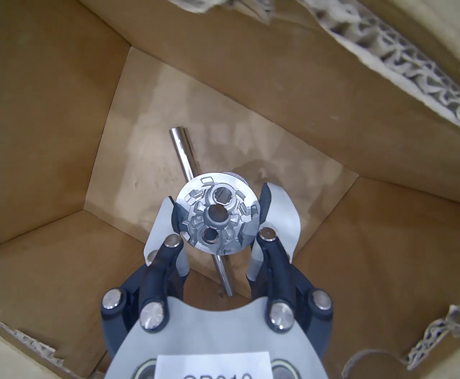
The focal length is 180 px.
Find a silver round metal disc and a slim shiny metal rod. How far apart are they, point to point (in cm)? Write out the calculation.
Silver round metal disc: pixel (216, 220), depth: about 10.3 cm
Slim shiny metal rod: pixel (184, 154), depth: about 18.9 cm
Gap in the image plane: about 6.6 cm
Depth gap = 18.9 - 10.3 = 8.6 cm
Straight-line distance = sqrt(gap in the image plane^2 + depth gap^2) = sqrt(6.6^2 + 8.6^2) = 10.8 cm
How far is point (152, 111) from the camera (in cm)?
19.5
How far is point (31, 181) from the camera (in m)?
0.153
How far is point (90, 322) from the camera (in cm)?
13.9
